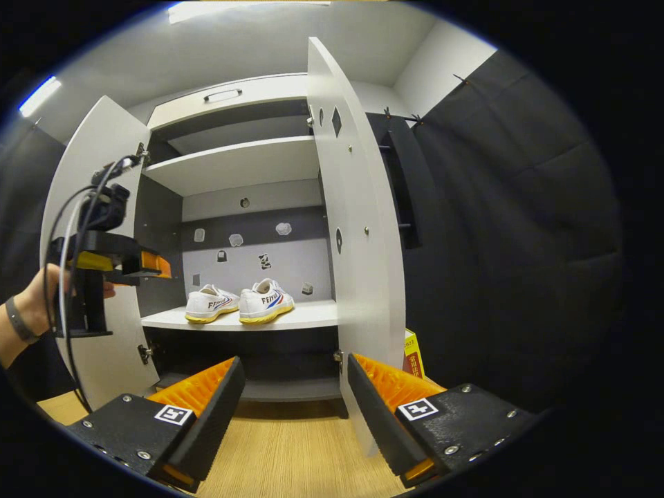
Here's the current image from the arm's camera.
What's the camera's distance to the spot at (234, 232)?
68 centimetres

How far is the spot at (333, 394) from me, looking through this camera?
39 centimetres

Is the separation between the spot at (438, 146) and the camera under 160 centimetres? (Y/N)
Y

Which object lies further away from the lens, the spot at (261, 290) or the spot at (415, 134)?
the spot at (415, 134)

Which is the far one, the spot at (254, 159) or the spot at (458, 253)?
the spot at (458, 253)

Please determine how far apart the spot at (458, 253) and the spot at (333, 394) are.
77 centimetres

